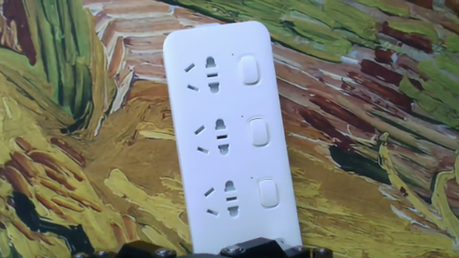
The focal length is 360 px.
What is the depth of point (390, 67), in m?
0.28
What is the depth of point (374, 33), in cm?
28.2
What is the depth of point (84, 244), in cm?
25.7
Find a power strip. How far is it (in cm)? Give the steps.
Position in the image: (219, 55)
Edges: (177, 147), (283, 130)
Apparent size = √((283 − 177)² + (147 − 130)²) = 107 px
True size ≈ 7.2 cm
Distance = focal length × true size / apparent size = 360 × 7.2 / 107 = 24.2 cm
